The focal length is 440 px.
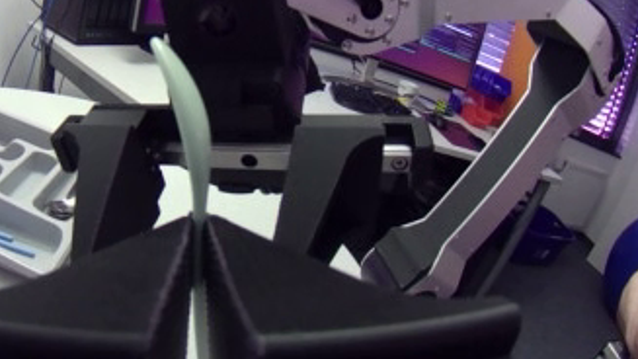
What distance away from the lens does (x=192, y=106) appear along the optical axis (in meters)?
0.100

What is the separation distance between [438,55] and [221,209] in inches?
60.16

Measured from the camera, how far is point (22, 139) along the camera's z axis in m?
0.564

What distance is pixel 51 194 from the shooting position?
496 millimetres

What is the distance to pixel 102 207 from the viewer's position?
0.442ft

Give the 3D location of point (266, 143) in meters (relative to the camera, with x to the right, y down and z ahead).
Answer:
(-0.021, -0.014, 0.174)

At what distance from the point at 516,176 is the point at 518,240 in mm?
1594

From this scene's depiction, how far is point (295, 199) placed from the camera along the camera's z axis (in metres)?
0.137

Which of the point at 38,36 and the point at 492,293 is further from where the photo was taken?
the point at 492,293

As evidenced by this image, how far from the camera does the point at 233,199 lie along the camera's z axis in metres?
0.700

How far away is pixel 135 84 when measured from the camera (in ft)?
3.303

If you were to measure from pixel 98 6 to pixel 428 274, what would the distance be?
1.190 metres

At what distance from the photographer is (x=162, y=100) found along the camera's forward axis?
3.231 ft

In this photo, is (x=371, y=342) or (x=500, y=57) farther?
(x=500, y=57)

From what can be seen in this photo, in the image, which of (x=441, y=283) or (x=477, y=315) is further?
(x=441, y=283)

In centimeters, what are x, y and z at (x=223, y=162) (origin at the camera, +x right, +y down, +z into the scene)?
(-3.8, -0.7, 17.4)

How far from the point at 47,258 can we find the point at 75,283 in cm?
46.4
